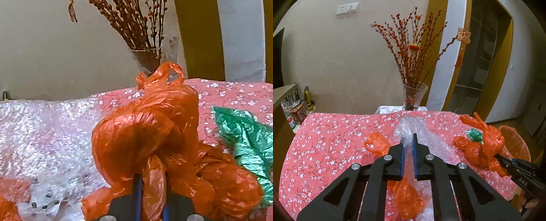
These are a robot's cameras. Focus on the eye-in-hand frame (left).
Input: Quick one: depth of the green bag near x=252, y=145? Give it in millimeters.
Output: 198 millimeters
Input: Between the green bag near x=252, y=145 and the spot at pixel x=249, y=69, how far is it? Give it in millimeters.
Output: 778 millimeters
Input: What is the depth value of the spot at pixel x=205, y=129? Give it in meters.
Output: 0.263 meters
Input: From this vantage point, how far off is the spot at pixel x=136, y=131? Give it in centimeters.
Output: 11.2 centimeters
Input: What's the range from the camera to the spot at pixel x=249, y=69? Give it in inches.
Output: 33.0 inches
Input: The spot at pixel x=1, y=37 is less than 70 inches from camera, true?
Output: yep
